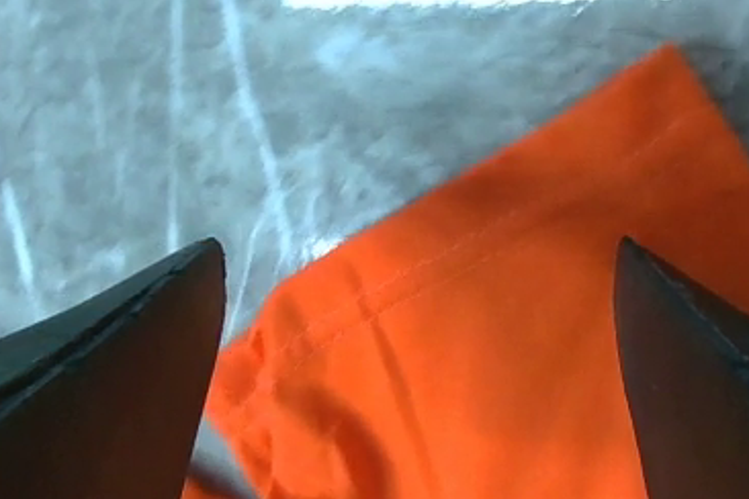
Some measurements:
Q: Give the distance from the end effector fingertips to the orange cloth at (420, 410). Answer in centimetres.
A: 5.5
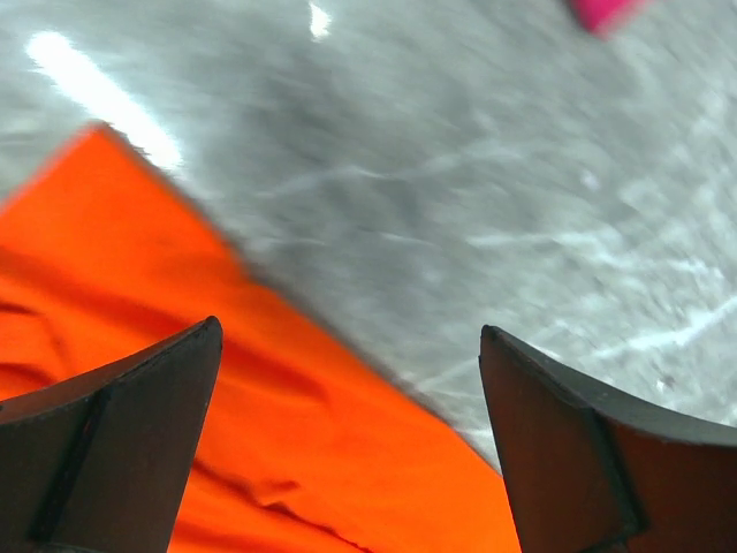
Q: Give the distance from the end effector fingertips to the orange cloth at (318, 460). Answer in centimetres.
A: 15.1
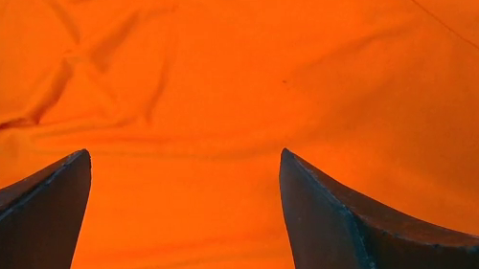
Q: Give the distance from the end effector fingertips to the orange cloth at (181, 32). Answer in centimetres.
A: 18.6
